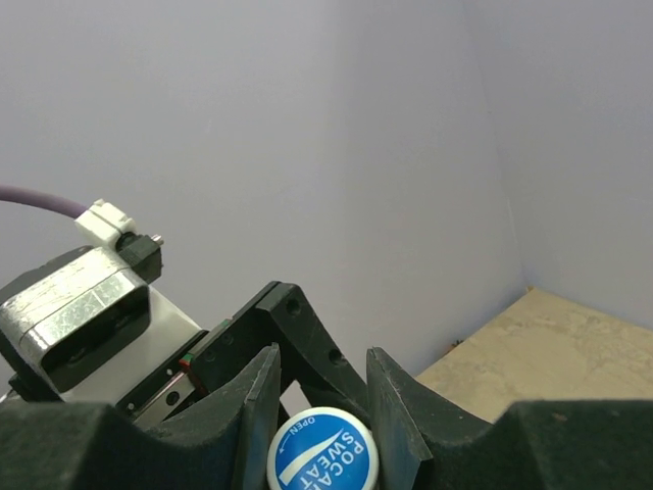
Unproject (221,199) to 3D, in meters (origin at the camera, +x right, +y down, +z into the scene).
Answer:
(-0.154, -0.067, 0.655)

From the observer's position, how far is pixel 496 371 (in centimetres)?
78.4

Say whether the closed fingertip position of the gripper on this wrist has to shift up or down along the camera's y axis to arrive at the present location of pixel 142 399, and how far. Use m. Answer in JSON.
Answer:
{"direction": "down", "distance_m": 0.027}

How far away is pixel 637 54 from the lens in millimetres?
560

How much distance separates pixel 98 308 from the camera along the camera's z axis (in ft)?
0.487

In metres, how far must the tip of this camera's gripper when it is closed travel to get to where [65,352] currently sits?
0.086

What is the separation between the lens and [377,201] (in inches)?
29.92

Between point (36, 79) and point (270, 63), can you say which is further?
point (270, 63)

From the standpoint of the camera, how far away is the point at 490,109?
0.812m

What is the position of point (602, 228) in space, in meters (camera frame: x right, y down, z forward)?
(0.458, -0.028, 0.724)

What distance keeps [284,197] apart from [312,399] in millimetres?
500

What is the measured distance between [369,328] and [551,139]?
0.449 m

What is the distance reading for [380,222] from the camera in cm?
77.2

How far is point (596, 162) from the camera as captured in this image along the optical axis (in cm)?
67.8

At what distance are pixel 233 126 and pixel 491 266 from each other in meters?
0.582

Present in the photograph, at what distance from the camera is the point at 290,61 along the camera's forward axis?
0.649 m

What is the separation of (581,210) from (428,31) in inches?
15.61

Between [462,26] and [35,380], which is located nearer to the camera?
[35,380]

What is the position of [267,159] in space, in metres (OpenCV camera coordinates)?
(-0.088, -0.128, 0.669)

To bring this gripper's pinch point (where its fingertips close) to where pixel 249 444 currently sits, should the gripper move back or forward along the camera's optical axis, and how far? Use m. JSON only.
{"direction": "back", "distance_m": 0.079}

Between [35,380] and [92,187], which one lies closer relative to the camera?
[35,380]

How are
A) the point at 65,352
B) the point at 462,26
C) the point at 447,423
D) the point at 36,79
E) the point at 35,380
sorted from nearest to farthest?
the point at 447,423
the point at 65,352
the point at 35,380
the point at 36,79
the point at 462,26

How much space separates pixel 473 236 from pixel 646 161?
0.316 m

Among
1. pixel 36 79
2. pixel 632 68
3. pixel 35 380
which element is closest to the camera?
pixel 35 380

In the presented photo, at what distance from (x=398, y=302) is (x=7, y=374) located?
613mm

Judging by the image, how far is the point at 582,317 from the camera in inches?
31.98

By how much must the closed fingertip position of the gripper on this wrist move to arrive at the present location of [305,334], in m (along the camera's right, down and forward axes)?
(-0.009, 0.005, 0.065)
